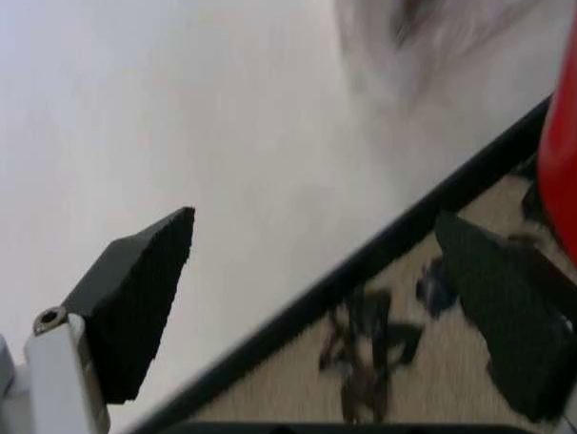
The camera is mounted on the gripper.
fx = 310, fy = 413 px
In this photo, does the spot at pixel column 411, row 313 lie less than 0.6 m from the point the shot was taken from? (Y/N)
Y.
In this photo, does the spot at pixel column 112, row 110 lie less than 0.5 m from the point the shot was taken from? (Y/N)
Y.
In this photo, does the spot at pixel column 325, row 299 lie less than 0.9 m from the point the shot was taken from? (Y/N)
Y.
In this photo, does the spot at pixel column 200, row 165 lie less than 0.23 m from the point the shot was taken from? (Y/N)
N.
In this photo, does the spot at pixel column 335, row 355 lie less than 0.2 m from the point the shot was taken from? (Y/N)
N.
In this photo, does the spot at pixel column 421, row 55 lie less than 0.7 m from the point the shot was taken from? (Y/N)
Y.
